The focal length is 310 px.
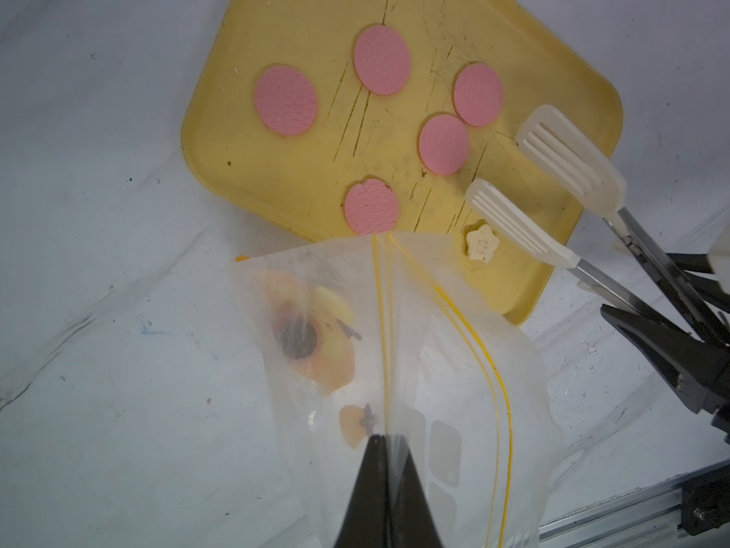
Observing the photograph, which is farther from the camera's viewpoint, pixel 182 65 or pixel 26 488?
pixel 26 488

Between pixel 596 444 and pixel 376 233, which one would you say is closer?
pixel 376 233

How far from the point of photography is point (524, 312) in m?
0.276

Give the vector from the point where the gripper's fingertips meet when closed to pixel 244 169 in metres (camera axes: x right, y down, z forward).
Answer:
(-0.089, -0.120, 0.126)

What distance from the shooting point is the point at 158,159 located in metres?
0.214

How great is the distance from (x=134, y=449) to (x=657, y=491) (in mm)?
573

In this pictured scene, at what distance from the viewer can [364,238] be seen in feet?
0.780

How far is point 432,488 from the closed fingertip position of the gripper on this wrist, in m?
0.262

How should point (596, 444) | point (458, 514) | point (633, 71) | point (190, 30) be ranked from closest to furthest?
1. point (190, 30)
2. point (633, 71)
3. point (458, 514)
4. point (596, 444)

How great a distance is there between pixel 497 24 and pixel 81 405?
41.4cm

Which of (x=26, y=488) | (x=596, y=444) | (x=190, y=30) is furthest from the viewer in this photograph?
(x=596, y=444)

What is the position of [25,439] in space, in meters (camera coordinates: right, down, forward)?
(-0.247, 0.113, 0.233)

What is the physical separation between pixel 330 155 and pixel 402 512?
0.212 metres

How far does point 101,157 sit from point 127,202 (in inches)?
1.16

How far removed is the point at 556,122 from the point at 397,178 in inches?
4.50

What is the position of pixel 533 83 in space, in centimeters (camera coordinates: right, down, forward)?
(13.8, -14.6, 24.6)

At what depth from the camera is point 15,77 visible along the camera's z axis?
0.636 feet

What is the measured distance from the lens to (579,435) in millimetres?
328

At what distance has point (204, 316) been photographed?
0.238 m

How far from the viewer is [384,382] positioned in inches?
3.49

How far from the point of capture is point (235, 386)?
0.252 m

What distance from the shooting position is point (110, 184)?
0.212 m

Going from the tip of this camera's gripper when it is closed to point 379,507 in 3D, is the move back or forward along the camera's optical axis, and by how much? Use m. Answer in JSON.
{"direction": "back", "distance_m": 0.028}

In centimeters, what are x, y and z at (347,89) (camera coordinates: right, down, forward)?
(-1.2, -12.5, 22.4)

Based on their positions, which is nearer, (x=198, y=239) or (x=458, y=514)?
(x=198, y=239)

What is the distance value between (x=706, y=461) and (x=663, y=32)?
473 millimetres

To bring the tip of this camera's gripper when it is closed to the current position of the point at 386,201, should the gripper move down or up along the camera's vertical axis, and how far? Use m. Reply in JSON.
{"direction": "up", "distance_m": 0.103}
